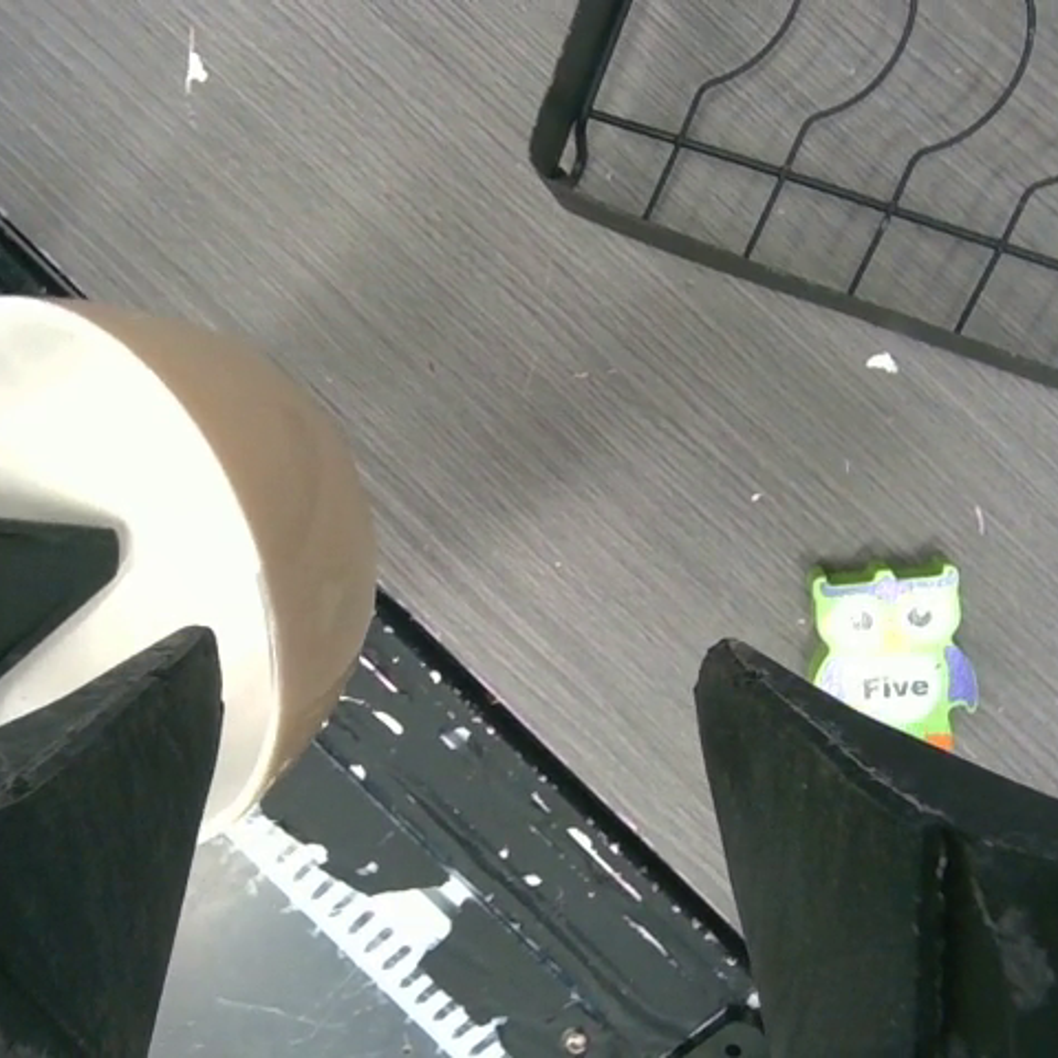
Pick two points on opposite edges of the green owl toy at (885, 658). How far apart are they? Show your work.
Actual size ≈ 5.0 cm
Opposite edges: (815, 663), (965, 654)
Size in the image = √((965 − 815)² + (663 − 654)²) = 150 px
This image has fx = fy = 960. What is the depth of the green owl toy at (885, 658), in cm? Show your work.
Distance from the camera = focal length × actual size ÷ size in the image = 960 × 5.0 ÷ 150 = 32.0 cm
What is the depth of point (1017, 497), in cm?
32.9
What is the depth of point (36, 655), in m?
0.234
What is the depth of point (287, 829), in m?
0.415
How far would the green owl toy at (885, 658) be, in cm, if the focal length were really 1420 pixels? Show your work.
Distance from the camera = focal length × actual size ÷ size in the image = 1420 × 5.0 ÷ 150 = 47.3 cm
